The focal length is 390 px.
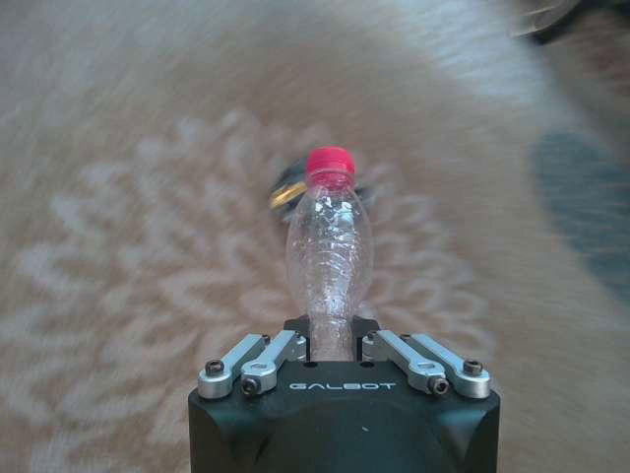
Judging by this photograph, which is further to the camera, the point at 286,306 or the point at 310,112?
the point at 310,112

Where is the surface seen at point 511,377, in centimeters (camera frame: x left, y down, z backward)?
(-22.1, 15.4, -42.4)

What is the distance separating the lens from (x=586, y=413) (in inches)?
17.63

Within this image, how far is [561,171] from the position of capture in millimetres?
699

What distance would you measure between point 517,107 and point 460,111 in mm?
186

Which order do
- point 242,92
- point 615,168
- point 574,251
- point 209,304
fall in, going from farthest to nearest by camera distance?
point 615,168, point 574,251, point 242,92, point 209,304

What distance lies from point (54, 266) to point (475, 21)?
37.21 inches

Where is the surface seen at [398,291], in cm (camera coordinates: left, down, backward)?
(-9.3, 5.6, -41.2)

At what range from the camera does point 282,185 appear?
1.279 feet

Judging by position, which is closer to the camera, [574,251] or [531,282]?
[531,282]

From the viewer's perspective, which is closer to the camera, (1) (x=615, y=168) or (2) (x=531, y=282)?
(2) (x=531, y=282)

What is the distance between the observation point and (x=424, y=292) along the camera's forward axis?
1.401ft

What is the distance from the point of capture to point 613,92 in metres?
1.04

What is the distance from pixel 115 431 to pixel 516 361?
408 mm

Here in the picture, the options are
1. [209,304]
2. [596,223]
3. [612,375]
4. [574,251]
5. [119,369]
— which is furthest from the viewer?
[596,223]

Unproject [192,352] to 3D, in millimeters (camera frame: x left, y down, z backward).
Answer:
(91, 87, -296)

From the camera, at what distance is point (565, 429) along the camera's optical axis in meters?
0.42

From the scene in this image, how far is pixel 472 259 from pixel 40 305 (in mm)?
451

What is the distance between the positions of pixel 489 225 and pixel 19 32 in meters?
0.58

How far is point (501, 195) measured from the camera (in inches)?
22.81

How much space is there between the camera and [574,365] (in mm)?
476

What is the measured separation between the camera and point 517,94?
771 mm

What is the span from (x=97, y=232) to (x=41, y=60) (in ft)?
0.61
